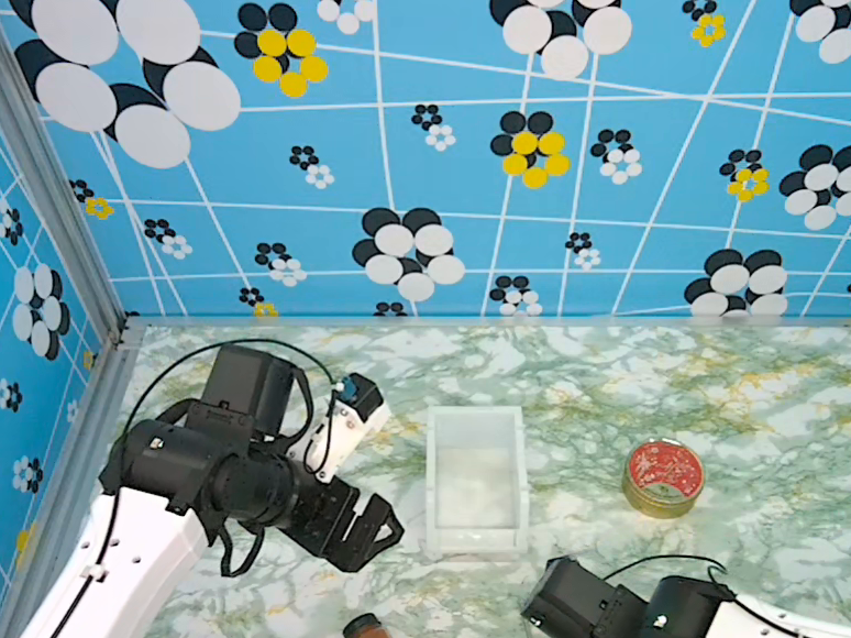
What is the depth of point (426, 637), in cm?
91.6
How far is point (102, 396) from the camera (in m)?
1.175
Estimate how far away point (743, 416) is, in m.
1.110
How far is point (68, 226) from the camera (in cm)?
109.8
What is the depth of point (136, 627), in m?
0.480
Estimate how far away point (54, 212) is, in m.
1.076
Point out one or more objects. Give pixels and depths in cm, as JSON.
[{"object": "red gold round tin", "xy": [662, 479], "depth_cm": 100.4}]
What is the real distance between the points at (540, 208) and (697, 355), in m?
0.320
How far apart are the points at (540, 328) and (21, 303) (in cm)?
71.0
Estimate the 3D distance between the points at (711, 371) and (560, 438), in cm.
26.1
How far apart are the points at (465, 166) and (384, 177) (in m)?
0.111
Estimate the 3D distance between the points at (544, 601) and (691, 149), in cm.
66.6
